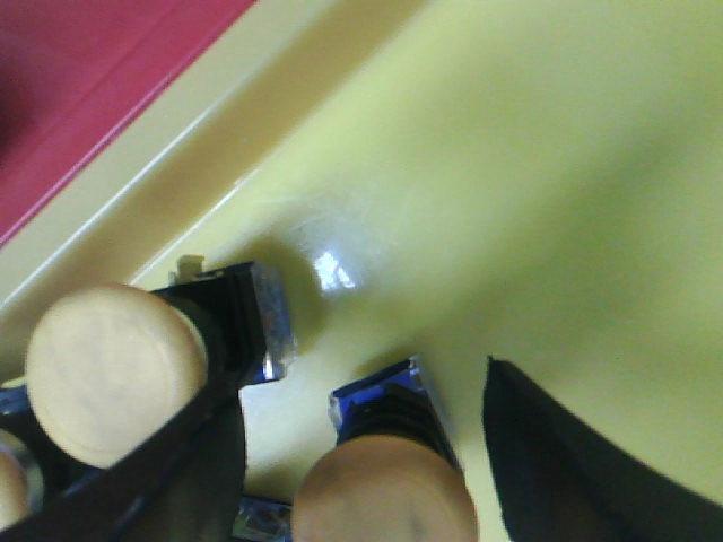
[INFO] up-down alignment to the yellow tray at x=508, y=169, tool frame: 3.5 centimetres up
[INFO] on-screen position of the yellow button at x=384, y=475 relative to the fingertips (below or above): below
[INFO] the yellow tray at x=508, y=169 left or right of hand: right
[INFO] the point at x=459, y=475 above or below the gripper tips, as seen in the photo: below
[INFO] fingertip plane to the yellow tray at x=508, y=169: 7.6 centimetres
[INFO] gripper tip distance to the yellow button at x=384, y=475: 1.4 centimetres
